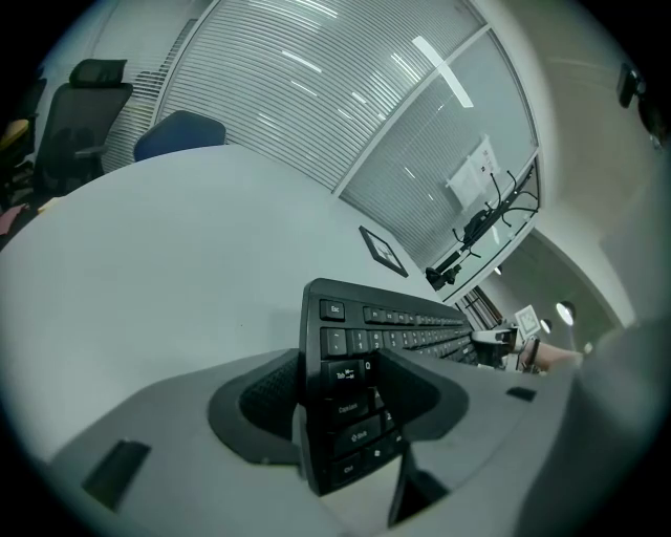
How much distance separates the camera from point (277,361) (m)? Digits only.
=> 0.09
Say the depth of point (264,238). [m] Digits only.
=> 0.22
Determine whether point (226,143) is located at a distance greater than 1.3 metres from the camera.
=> no
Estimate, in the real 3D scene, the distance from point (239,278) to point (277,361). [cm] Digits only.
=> 10
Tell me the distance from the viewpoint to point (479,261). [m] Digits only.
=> 1.41
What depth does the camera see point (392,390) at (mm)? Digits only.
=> 86
